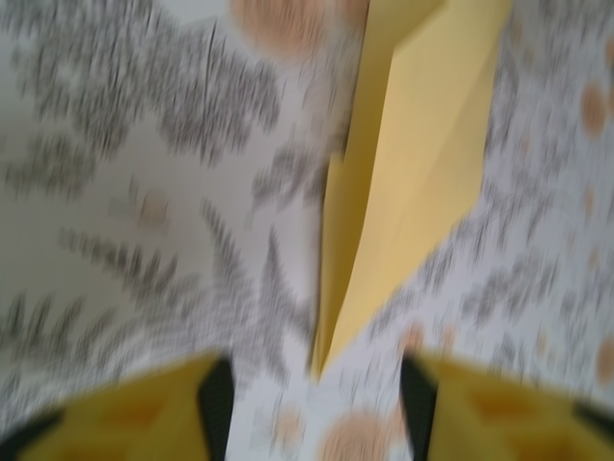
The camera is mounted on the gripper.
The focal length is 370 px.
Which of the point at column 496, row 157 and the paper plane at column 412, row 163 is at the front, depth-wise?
The paper plane at column 412, row 163 is closest.

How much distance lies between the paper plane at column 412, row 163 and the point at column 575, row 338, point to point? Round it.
It's about 23 cm.

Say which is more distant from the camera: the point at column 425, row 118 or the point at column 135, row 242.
The point at column 425, row 118 is more distant.

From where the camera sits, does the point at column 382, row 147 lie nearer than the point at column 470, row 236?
yep

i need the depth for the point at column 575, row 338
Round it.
Close to 28 cm.

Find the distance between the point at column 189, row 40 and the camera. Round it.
About 13 cm.

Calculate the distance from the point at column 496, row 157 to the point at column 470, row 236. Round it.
The distance is about 5 cm.

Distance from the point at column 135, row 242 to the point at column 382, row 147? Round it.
It comes to 9 cm.

